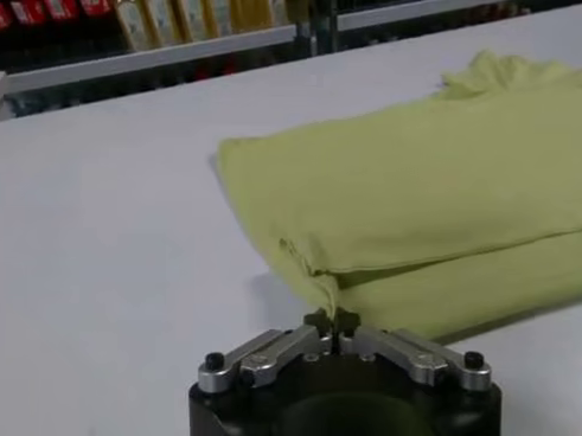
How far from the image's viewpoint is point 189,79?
1.209m

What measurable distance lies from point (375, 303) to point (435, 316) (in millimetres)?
39

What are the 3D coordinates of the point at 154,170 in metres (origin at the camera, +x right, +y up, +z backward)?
(-0.141, 0.049, -0.411)

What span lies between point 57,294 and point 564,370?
1.091 feet

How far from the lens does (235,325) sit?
253mm

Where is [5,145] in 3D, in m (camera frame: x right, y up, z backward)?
(-0.349, 0.089, -0.490)

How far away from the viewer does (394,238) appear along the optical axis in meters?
0.284

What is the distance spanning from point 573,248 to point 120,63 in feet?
3.439

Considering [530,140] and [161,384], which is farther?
[530,140]

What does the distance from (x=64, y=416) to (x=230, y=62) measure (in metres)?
1.142

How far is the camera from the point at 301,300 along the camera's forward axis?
0.857 feet

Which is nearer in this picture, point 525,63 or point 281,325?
point 281,325

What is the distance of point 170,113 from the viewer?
0.514m

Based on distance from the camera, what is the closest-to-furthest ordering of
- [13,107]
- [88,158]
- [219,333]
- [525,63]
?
[219,333] < [88,158] < [525,63] < [13,107]

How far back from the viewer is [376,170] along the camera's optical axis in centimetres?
36.1

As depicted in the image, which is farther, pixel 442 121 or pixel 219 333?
pixel 442 121

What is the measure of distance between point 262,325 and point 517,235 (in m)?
0.196

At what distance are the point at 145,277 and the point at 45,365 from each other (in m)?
0.080

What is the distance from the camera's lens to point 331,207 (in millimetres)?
323

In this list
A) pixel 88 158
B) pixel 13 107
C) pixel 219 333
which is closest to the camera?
pixel 219 333

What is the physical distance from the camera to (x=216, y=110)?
508mm

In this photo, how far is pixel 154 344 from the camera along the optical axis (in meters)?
0.248

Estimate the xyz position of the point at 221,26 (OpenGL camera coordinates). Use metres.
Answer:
(-0.181, 0.498, -1.030)
